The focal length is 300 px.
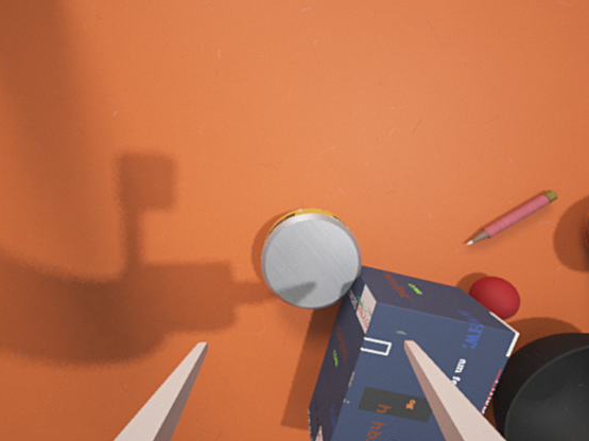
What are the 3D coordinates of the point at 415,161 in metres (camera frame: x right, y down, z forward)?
(0.108, -0.053, 0.265)

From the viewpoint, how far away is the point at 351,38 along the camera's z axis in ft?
0.798

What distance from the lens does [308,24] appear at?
0.241 meters

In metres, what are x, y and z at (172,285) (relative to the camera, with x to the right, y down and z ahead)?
(-0.116, 0.062, 0.285)

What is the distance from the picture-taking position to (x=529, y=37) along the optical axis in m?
0.245

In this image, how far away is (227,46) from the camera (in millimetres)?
243

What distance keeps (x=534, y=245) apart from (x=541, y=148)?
0.297 ft

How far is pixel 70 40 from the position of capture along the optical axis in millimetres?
240

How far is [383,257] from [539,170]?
0.161 m

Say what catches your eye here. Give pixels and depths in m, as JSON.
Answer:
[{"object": "bowl", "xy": [571, 405], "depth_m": 0.312}, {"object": "can", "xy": [310, 259], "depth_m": 0.245}, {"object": "pen", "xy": [516, 215], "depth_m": 0.267}, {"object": "box", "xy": [380, 382], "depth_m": 0.219}, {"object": "ball", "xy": [497, 296], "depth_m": 0.255}]

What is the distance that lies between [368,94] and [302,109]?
0.057 meters

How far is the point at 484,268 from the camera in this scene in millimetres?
288

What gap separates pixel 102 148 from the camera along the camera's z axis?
258mm

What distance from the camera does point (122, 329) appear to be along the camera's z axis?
0.964ft

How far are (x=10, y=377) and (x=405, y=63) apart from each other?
479 mm
